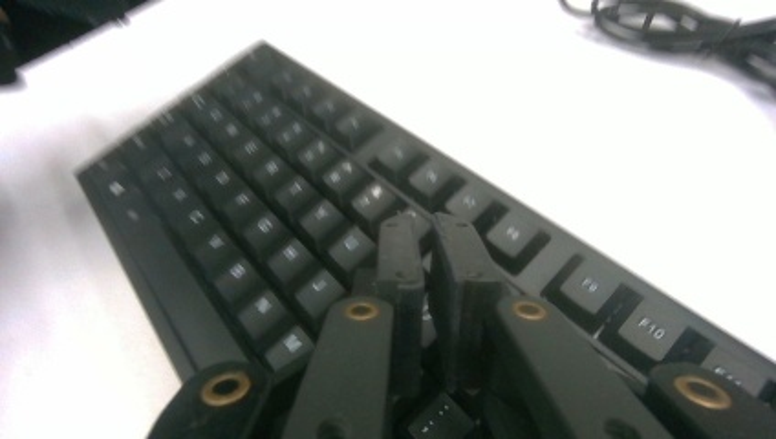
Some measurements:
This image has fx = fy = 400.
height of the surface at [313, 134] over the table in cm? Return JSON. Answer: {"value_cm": 2.2}
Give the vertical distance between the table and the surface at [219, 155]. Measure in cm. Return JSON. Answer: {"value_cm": 1.7}
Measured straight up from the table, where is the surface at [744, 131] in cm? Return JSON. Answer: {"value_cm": 0.0}
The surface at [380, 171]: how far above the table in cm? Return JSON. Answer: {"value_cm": 2.0}
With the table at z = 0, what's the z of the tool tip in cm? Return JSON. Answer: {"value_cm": 4.6}
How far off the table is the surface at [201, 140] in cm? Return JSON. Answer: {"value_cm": 2.0}
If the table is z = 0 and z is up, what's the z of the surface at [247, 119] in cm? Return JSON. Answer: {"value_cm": 2.0}
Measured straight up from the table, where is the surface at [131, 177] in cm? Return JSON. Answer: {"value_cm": 1.7}
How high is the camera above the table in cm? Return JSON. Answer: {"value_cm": 14.3}
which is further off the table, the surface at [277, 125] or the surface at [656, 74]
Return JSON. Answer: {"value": "surface at [277, 125]"}
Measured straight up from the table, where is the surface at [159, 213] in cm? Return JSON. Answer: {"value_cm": 1.5}
